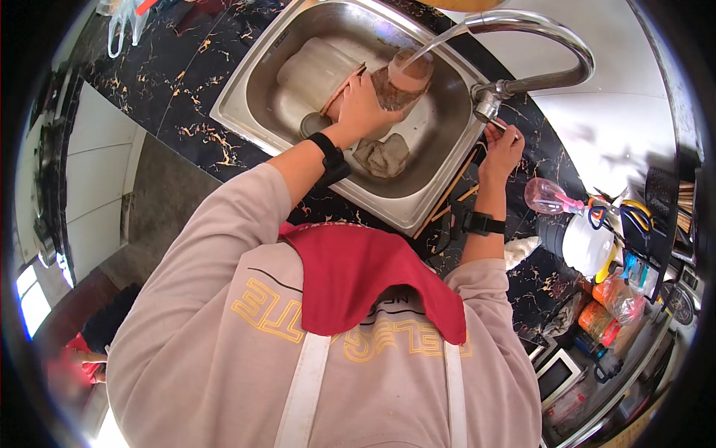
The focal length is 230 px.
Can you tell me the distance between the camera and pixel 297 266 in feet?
0.672

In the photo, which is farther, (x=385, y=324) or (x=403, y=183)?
(x=403, y=183)

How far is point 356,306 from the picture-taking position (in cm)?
19.3

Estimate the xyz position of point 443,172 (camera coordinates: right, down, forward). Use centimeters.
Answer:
(16.4, -10.0, 44.2)

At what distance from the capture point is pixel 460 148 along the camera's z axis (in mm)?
431

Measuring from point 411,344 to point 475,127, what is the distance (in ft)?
1.426

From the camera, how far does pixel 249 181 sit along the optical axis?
0.793 feet

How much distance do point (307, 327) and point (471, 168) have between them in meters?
0.446

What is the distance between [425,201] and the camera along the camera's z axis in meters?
0.452

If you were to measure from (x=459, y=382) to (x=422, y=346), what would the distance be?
49 mm

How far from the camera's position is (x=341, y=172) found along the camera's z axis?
1.240ft

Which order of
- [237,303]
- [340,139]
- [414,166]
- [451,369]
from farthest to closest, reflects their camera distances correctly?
[414,166], [340,139], [451,369], [237,303]

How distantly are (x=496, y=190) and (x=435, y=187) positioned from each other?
5.67 inches

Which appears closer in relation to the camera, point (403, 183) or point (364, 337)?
point (364, 337)

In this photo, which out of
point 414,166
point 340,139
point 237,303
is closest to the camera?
point 237,303

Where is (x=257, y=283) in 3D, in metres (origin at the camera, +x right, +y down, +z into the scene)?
(-0.083, 0.048, 0.162)

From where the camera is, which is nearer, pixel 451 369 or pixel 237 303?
pixel 237 303

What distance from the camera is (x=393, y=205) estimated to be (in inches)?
18.08

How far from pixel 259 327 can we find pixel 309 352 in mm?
40

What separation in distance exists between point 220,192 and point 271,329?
0.550 ft

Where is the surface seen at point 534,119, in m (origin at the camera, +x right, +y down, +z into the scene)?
(0.440, -0.262, 0.422)

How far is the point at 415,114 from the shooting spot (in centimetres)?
57.6

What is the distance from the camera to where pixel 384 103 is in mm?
391
